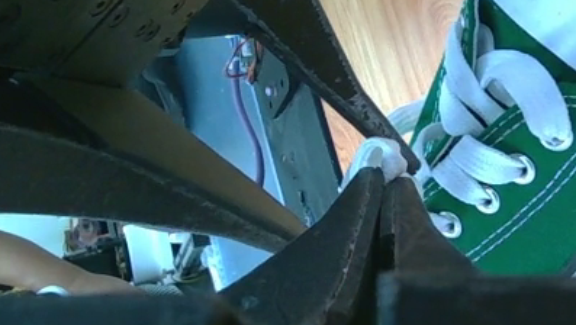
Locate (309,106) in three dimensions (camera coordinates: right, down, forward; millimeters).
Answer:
(18, -41, 456)

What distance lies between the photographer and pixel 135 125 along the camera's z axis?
0.529 feet

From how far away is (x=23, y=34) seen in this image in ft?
0.418

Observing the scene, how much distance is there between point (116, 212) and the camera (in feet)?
0.483

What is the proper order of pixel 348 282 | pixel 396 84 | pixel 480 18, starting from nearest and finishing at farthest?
pixel 348 282 → pixel 480 18 → pixel 396 84

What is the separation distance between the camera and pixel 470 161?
181mm

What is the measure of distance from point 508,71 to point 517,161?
1.07 inches

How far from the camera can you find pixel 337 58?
150 mm

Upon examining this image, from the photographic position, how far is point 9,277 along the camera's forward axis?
42.82 inches

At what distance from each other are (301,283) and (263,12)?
68mm

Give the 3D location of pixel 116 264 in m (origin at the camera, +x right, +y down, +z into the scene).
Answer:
(-0.285, 0.173, 1.170)

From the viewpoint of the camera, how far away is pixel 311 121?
45.8 cm

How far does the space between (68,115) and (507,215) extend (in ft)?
0.402

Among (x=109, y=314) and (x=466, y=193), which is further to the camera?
(x=466, y=193)

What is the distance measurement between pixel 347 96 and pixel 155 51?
0.062 m

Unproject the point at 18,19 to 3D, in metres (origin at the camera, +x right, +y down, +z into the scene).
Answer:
(-0.048, -0.026, 0.122)

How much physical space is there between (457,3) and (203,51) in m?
0.531

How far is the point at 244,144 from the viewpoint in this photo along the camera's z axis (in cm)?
64.5

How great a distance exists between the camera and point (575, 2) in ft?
0.464

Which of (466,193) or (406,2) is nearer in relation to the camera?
(466,193)

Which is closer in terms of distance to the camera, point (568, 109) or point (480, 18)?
point (568, 109)

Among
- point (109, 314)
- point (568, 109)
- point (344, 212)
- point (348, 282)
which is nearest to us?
point (109, 314)

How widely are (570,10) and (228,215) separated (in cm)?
10.0
